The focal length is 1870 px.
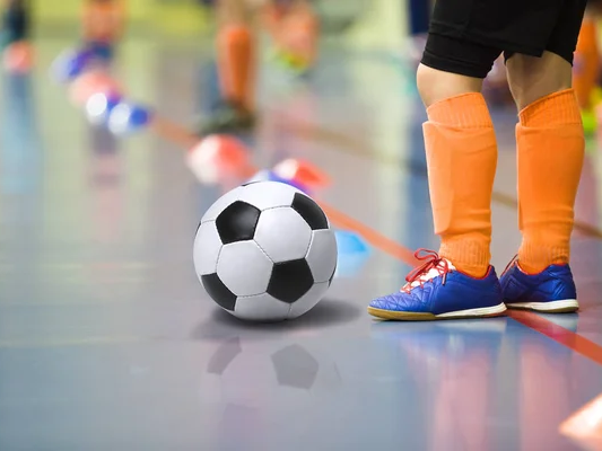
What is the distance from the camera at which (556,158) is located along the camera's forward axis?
14.4ft

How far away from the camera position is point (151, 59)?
65.0 feet

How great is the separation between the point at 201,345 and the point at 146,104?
882 centimetres

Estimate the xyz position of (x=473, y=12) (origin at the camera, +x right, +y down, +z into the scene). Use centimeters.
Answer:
(37, -46, 405)

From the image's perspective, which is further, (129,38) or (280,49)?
(129,38)

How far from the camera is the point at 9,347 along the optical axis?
3.93m

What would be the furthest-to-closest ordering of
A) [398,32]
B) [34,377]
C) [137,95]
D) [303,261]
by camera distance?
[398,32], [137,95], [303,261], [34,377]

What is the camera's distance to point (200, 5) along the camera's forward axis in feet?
89.8

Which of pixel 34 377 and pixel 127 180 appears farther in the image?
pixel 127 180

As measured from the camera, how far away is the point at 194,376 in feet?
11.8

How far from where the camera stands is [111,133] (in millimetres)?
10205

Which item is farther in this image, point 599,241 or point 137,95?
point 137,95

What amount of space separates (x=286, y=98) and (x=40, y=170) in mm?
5652

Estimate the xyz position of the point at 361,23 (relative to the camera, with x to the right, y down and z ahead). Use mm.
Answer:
(754, -2507, 23148)

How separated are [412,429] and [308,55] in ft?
44.8

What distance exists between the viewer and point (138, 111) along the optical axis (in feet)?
35.7

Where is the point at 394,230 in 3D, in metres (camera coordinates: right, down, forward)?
(0.31, 0.02, 6.14)

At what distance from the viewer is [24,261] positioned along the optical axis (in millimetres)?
5332

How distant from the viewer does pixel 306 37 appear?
16.7 meters

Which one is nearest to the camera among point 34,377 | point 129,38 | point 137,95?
point 34,377

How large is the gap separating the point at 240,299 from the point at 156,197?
2.83 m

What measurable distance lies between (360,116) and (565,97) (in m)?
7.45

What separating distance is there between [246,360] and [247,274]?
481mm
